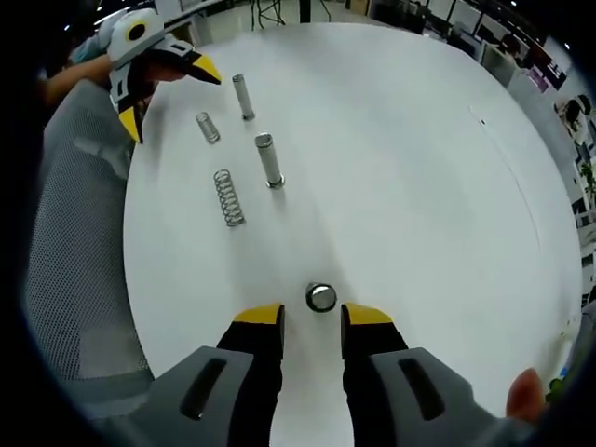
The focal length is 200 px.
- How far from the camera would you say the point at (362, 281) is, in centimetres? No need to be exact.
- 14 cm.
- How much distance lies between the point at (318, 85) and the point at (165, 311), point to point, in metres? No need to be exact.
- 0.32 m.
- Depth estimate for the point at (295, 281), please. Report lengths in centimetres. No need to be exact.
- 14 cm.
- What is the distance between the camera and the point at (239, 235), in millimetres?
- 157 mm.
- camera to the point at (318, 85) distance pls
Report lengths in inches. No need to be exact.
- 9 in.
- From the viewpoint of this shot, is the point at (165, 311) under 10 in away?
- Yes.
